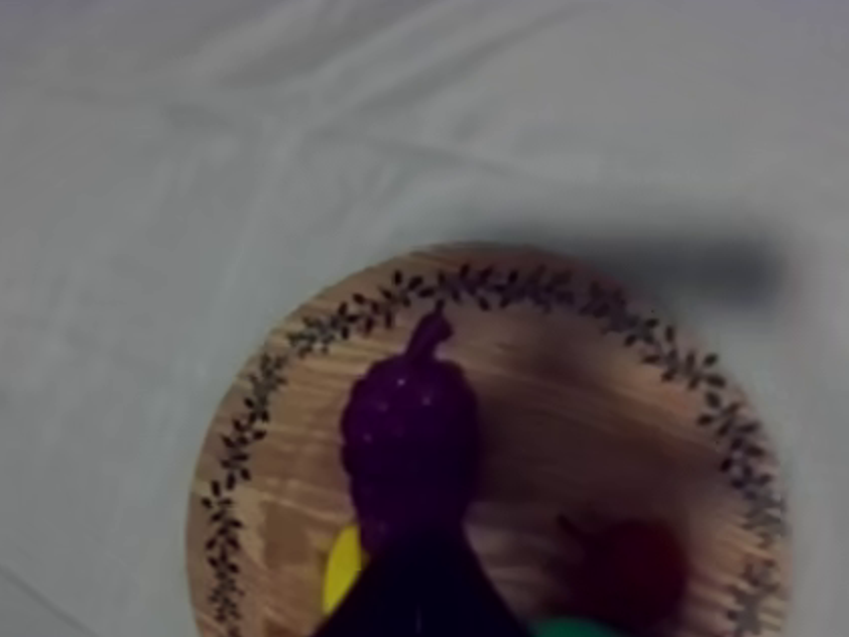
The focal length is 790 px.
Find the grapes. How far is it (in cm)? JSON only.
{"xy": [410, 434], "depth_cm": 36.2}
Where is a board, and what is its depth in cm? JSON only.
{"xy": [696, 394], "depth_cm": 35.0}
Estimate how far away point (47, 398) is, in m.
0.466
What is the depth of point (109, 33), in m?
0.484
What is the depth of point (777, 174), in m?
0.360
